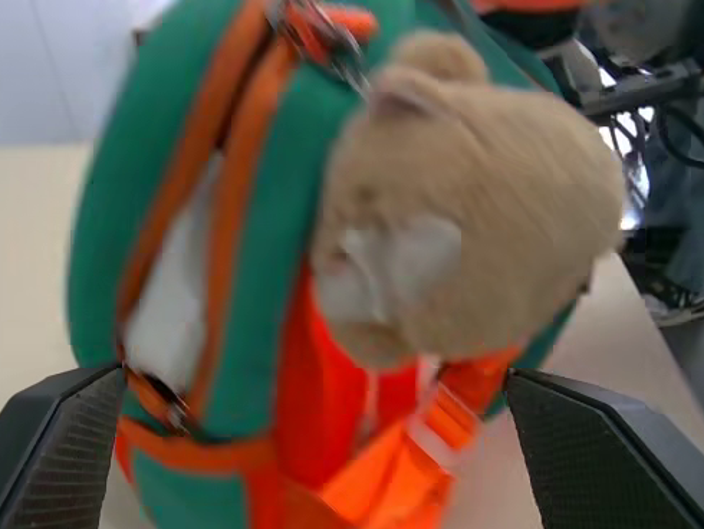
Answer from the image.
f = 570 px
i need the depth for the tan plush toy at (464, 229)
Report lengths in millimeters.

119mm

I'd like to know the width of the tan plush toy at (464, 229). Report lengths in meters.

0.065m

